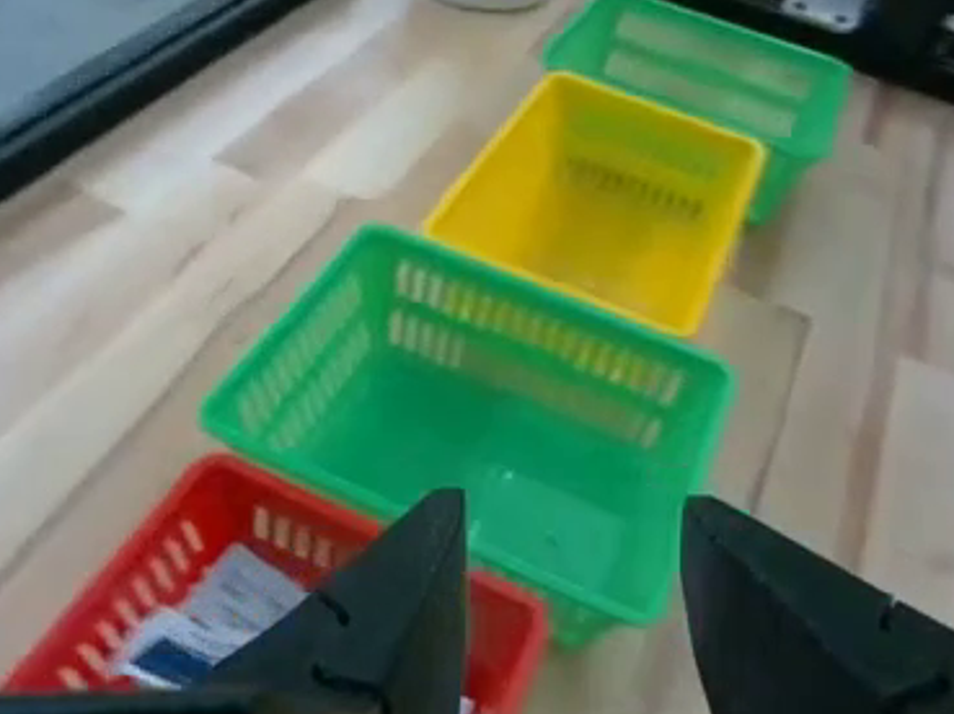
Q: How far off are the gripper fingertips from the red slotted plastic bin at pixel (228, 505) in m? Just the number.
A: 0.172
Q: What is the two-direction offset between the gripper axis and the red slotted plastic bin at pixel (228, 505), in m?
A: 0.095 to the left, 0.065 down
